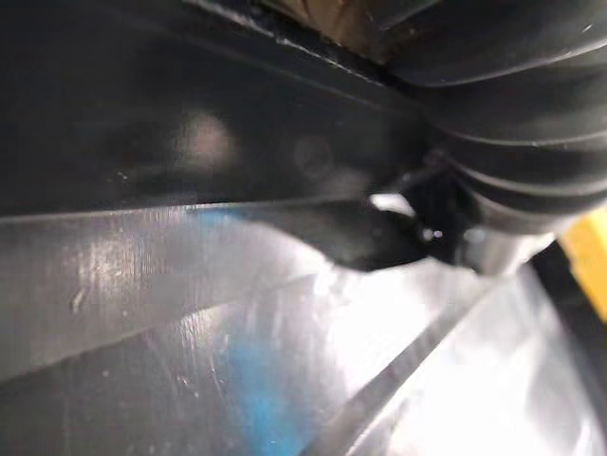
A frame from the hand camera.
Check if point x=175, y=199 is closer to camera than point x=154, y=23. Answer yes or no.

No.

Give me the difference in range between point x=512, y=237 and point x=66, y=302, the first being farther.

2.8 cm.

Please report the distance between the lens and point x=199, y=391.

7.8 cm.

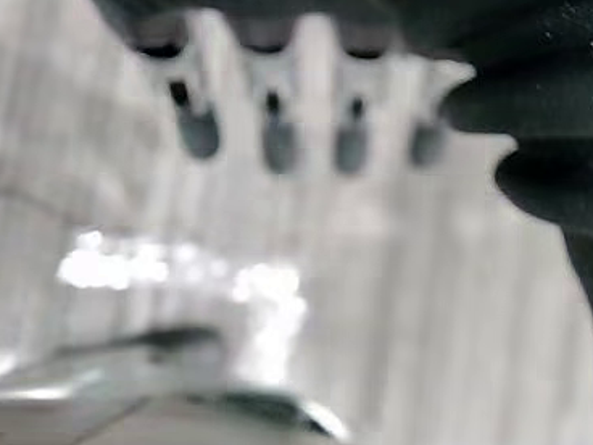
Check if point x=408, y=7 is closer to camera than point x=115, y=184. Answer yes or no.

Yes.

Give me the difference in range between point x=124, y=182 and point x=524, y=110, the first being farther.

47.0 cm.

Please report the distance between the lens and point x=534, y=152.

7.2 cm.

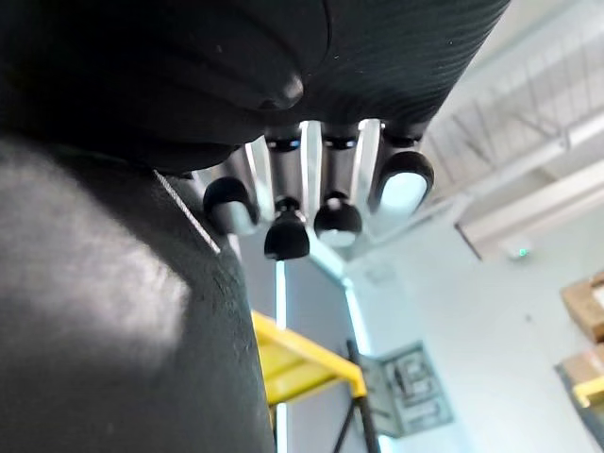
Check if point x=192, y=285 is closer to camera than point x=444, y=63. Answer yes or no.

No.

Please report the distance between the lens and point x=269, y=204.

12.6 cm.

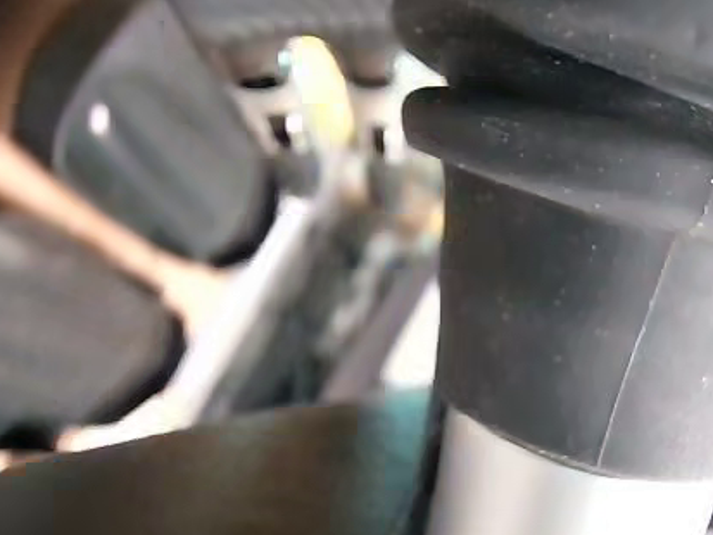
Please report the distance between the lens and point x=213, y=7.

11.0 cm.

